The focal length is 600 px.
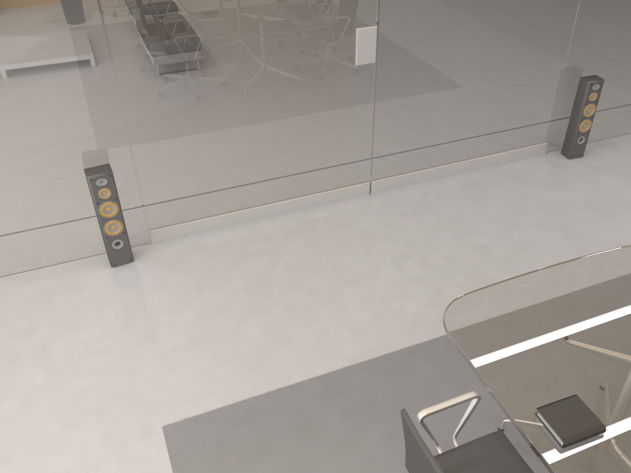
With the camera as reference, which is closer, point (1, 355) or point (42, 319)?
point (1, 355)

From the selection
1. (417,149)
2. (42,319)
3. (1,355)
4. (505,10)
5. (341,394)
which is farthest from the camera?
(417,149)

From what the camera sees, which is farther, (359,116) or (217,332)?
(359,116)

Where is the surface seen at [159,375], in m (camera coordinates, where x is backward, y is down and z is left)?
(-3.33, 0.76, 0.85)

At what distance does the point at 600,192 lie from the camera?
4776 millimetres

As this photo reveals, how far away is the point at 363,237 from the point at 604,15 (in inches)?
104

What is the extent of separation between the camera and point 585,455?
2.07 meters

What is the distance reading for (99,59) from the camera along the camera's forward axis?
3.50m

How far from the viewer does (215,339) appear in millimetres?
3542

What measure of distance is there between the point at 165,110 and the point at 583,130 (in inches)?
135

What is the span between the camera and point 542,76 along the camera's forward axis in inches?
189

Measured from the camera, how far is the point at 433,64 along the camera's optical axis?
435 centimetres

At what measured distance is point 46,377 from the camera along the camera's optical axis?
3.33 metres

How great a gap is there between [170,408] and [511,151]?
3.51 meters

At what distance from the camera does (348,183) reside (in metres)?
4.66

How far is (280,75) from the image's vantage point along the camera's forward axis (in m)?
3.96

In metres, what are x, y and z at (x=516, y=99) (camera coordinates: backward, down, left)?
(-4.83, -1.10, -1.61)

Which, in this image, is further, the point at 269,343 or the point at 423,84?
the point at 423,84

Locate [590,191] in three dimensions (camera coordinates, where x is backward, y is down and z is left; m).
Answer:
(-4.79, -0.36, -2.20)

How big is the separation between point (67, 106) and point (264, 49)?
123 centimetres

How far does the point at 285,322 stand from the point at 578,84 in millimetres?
3192

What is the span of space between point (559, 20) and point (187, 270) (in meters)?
3.33

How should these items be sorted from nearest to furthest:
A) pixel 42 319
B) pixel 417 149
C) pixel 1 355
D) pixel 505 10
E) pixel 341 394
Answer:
pixel 341 394 → pixel 1 355 → pixel 42 319 → pixel 505 10 → pixel 417 149
